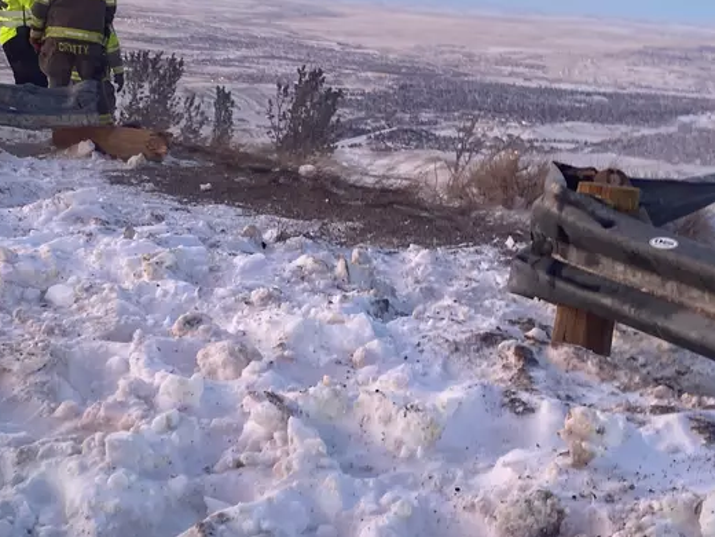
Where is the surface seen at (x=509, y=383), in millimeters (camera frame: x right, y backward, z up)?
(556, -3918, -419)

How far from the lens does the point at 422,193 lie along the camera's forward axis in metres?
7.99

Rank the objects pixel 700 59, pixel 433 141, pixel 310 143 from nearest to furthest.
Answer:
1. pixel 310 143
2. pixel 433 141
3. pixel 700 59

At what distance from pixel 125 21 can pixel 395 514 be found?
5729 centimetres

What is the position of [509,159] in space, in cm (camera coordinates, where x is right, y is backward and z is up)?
(113, -790, 82)

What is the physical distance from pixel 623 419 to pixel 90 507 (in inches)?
65.6

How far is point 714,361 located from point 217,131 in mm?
15224

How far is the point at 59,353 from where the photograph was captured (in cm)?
381

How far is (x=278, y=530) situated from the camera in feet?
9.47

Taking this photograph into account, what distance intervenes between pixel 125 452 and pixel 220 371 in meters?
0.78

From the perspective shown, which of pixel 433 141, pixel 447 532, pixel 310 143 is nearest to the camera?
pixel 447 532

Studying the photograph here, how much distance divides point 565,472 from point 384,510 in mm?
578

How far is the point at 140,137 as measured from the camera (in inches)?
324

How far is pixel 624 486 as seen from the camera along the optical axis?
3.12 metres

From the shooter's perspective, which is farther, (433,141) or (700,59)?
(700,59)

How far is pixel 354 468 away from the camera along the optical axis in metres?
3.27

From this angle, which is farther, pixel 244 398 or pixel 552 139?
pixel 552 139

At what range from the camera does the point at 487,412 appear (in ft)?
11.8

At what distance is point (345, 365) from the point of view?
13.1 ft

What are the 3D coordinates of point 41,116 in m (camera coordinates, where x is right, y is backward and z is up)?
(-2.65, -8.76, 1.27)

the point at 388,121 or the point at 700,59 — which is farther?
the point at 700,59

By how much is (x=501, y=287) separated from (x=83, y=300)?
1980 millimetres

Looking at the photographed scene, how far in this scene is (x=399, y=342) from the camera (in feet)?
13.9
